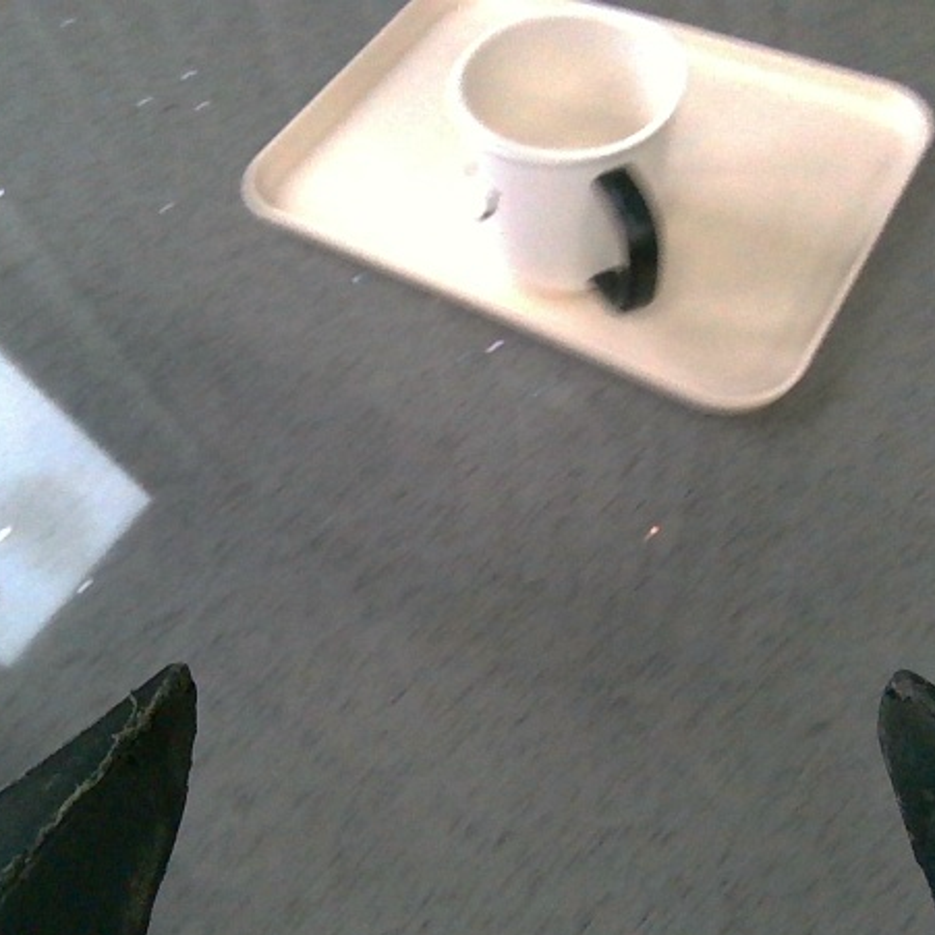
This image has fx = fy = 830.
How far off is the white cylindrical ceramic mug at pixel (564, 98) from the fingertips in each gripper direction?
0.034 meters right, 0.043 meters up and 0.348 meters forward.

